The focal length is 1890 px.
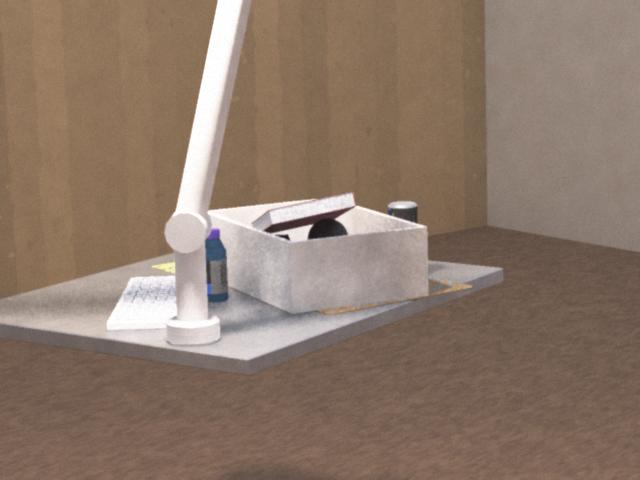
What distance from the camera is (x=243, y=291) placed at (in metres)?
3.33

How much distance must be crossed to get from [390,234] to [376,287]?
0.09 m

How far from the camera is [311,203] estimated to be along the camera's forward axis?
3.27 metres

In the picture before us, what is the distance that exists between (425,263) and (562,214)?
170.70 inches

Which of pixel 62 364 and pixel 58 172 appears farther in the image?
pixel 58 172

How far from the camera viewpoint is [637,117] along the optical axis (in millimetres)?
7124

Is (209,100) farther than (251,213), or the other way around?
(251,213)

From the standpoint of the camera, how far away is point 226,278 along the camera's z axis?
327.9 centimetres

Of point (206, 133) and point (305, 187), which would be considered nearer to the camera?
point (206, 133)

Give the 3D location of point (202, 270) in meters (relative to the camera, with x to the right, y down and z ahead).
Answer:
(-0.184, 0.048, 2.963)

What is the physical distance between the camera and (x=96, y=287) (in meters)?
3.43

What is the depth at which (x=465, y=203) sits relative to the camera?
7780 millimetres

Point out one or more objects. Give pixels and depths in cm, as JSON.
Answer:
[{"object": "keyboard", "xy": [145, 304], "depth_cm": 319.1}, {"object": "bottle", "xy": [216, 268], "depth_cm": 326.0}]

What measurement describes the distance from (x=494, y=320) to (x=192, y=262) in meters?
3.30

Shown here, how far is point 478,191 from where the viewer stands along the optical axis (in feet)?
25.64

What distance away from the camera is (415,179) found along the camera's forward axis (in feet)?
24.92

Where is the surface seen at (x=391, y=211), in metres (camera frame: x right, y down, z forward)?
(0.128, -0.051, 3.389)

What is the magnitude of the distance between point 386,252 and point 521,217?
4.55m
